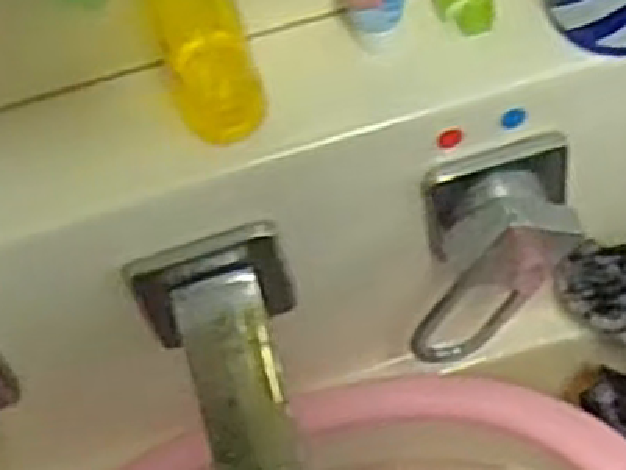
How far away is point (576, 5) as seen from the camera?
0.434 meters

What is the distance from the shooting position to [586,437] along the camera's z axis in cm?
53.7

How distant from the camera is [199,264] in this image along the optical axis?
464mm

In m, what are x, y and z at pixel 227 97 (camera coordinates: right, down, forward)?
(-0.031, -0.051, 0.441)

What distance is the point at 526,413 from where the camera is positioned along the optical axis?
546mm

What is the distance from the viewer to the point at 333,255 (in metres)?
0.557

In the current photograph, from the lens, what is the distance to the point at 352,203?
0.552 metres

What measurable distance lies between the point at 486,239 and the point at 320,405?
142mm

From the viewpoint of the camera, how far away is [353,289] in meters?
0.562

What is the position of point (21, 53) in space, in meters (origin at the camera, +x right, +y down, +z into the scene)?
(-0.106, -0.066, 0.444)

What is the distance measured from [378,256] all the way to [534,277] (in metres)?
0.078

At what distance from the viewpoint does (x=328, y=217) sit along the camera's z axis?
55.2cm

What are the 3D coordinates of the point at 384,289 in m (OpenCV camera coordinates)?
(0.034, 0.026, 0.561)

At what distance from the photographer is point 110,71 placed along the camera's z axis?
0.459m
